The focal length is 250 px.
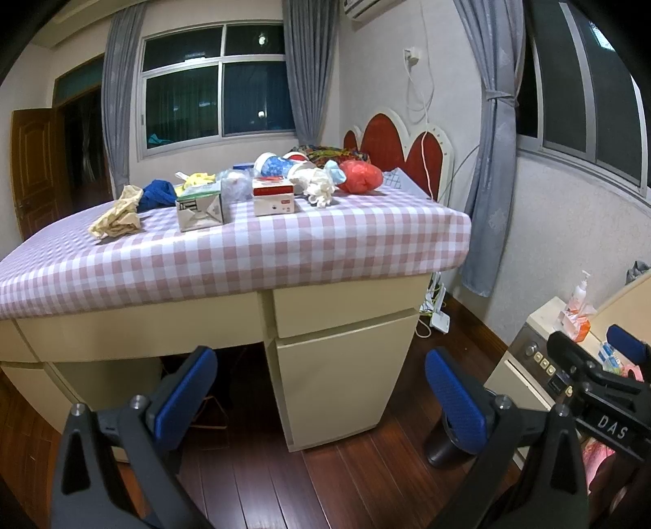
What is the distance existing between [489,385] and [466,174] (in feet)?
3.276

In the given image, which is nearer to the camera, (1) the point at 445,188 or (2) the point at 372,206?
(2) the point at 372,206

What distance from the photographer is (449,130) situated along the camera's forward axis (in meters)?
1.058

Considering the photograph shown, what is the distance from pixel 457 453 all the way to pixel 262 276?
70.8 centimetres

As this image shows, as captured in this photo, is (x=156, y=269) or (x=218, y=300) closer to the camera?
(x=156, y=269)

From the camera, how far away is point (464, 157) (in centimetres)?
101.7

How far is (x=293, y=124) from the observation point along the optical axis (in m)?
2.260

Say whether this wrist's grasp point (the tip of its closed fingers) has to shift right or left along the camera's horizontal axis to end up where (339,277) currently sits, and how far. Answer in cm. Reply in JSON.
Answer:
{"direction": "right", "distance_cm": 2.9}

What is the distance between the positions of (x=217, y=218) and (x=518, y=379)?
0.904m

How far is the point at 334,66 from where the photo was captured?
1965 millimetres

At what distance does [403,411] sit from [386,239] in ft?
2.551

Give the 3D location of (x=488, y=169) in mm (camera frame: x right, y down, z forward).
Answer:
(695, -433, 773)

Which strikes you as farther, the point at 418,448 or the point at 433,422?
the point at 433,422

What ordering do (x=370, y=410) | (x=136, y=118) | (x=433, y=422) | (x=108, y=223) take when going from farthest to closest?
(x=136, y=118) → (x=433, y=422) → (x=370, y=410) → (x=108, y=223)

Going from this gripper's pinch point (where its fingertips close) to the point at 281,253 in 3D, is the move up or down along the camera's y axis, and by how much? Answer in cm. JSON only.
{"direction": "up", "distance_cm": 6.0}

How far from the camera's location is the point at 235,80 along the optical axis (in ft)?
5.996

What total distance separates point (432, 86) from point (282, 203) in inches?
58.28

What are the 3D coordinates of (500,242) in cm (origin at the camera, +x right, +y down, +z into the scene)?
(74.3, -13.7, 81.1)

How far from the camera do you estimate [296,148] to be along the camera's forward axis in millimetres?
1985

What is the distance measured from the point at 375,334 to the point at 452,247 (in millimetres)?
205

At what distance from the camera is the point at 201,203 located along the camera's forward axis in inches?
9.66

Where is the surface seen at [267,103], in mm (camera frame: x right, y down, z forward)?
(-524, -1764, 2066)

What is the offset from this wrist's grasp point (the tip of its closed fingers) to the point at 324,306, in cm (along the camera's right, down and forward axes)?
(0.9, 1.0, 23.3)

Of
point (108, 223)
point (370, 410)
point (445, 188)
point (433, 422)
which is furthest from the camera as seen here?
point (445, 188)

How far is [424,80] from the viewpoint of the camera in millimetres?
1076

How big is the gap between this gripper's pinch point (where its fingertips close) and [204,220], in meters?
0.204

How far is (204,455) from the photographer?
2.026ft
